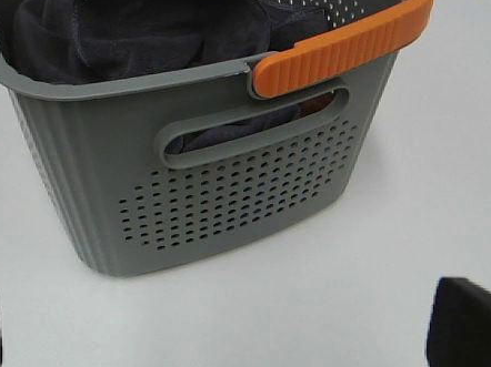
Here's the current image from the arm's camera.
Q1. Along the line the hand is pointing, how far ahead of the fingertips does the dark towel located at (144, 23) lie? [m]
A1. 0.356 m

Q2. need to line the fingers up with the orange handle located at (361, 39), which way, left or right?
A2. right

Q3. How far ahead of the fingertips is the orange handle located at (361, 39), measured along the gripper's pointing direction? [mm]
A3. 194 mm

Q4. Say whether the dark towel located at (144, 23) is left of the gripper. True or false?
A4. true

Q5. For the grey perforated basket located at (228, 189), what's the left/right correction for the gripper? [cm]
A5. right: 1.2 cm

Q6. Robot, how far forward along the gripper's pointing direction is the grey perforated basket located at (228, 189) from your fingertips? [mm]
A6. 224 mm

